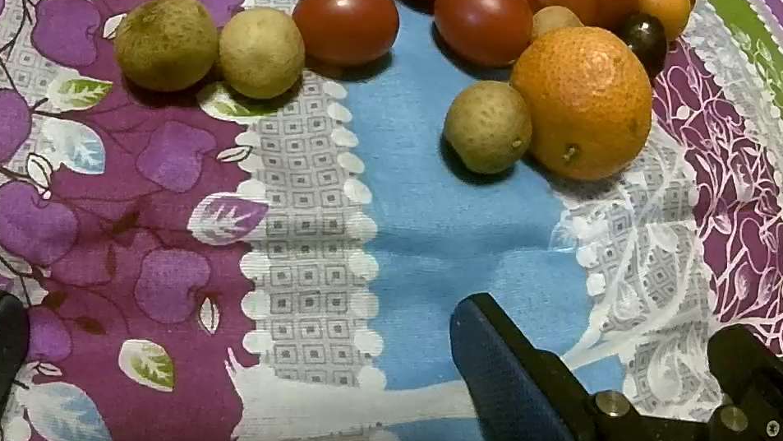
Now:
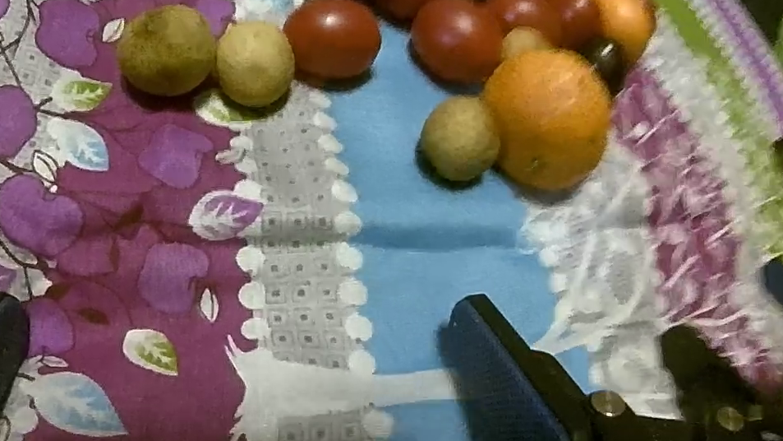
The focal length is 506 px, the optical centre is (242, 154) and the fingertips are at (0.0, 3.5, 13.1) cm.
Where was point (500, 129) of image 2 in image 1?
[531, 114]
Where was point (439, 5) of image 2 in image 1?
out of view
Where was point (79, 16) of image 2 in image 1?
[78, 13]
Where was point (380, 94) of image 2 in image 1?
[400, 80]
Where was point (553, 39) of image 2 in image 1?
[586, 16]
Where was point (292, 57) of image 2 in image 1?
[301, 44]
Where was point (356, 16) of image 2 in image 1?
out of view
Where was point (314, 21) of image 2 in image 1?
[325, 5]
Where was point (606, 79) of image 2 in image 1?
[644, 59]
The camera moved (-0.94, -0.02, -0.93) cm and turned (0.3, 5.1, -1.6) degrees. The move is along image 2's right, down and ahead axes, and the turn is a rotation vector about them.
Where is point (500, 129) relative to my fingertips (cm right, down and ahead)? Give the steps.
Same point in image 1: (531, 114)
Lens distortion: too large to triangulate
Depth by eye ≈ 12.9 cm
Right of the camera ≈ 7.2 cm
Down from the camera ≈ -0.7 cm
Offset = (right, down, depth) − fingertips = (7.2, -0.7, 12.9) − (0.0, 3.5, 13.1) = (7.2, -4.2, -0.2) cm
Between the fingers? no
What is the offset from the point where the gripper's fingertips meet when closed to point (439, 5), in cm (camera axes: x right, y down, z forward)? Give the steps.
Same point in image 1: out of view, so can't triangulate
Depth by eye ≈ 15.3 cm
Right of the camera ≈ 6.5 cm
Down from the camera ≈ -4.9 cm
Offset = (right, down, depth) − fingertips = (6.5, -4.9, 15.3) − (0.0, 3.5, 13.1) = (6.5, -8.4, 2.2) cm
Between the fingers? no
